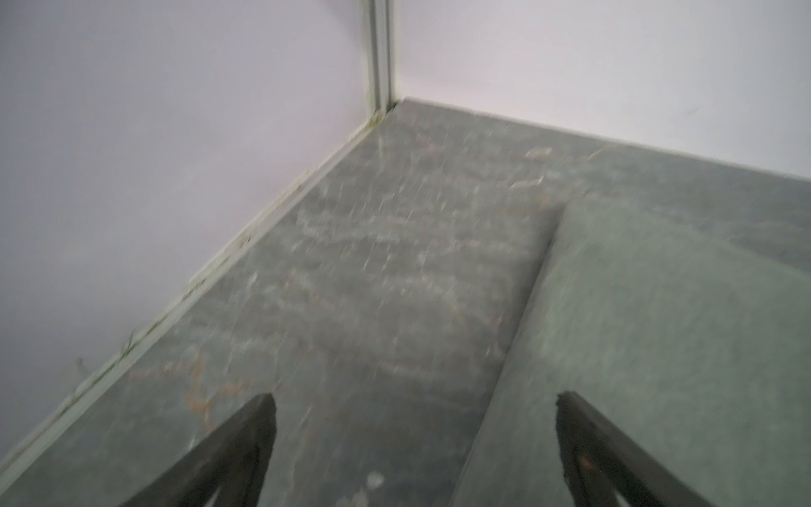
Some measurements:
Q: Looking at this frame, how far are the fingertips from the grey fabric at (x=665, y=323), in centimeters? Tell me briefly.
A: My estimate: 15.2 cm.
